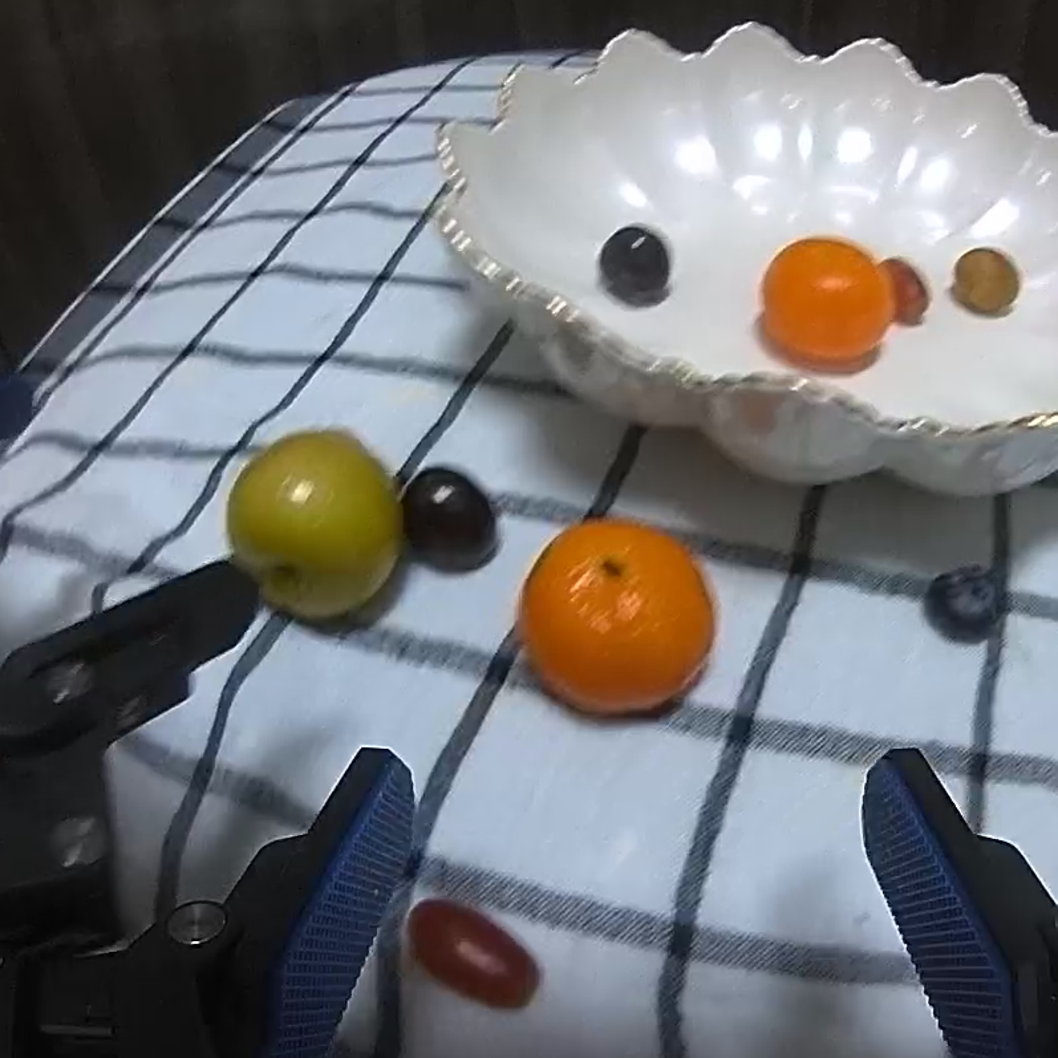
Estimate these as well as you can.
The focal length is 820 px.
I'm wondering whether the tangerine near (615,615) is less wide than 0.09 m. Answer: Yes
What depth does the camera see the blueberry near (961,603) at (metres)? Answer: Depth: 0.205 m.
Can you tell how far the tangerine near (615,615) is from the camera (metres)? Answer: That's 0.178 m.
